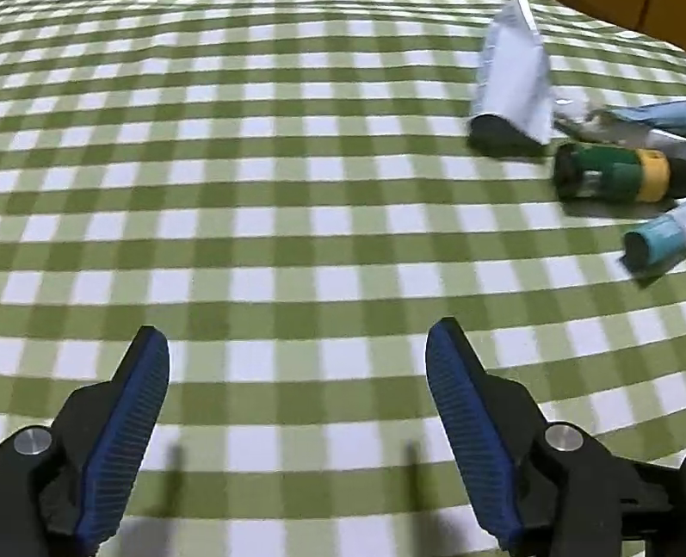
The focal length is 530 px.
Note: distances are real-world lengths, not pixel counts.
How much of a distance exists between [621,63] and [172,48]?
27.0 cm

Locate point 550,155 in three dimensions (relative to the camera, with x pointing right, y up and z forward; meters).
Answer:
(0.095, 0.053, 0.224)

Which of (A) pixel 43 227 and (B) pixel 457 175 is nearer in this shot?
(A) pixel 43 227

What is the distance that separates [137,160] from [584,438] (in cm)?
19.0

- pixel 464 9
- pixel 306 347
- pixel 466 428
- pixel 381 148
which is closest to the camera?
pixel 466 428

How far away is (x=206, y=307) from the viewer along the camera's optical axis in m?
0.165

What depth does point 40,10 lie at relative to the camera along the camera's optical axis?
0.290 metres

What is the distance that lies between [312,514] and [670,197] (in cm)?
19.4

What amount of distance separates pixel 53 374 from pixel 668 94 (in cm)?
34.3

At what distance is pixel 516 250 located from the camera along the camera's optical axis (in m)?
0.188

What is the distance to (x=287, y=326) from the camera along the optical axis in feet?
0.538

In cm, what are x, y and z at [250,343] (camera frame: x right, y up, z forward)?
(-2.8, -2.0, 15.9)

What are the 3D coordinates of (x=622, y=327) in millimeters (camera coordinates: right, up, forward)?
(100, -20, 170)

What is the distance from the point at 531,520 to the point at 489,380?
0.108ft

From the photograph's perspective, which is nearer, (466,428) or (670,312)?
(466,428)

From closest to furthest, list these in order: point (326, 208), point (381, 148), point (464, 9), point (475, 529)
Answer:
1. point (475, 529)
2. point (326, 208)
3. point (381, 148)
4. point (464, 9)

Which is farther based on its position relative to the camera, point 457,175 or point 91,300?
point 457,175

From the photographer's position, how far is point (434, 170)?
21.0 cm

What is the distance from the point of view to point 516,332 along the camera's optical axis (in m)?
0.168

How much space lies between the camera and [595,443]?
0.079m

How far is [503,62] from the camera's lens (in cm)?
22.3

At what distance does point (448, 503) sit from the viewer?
0.134 meters
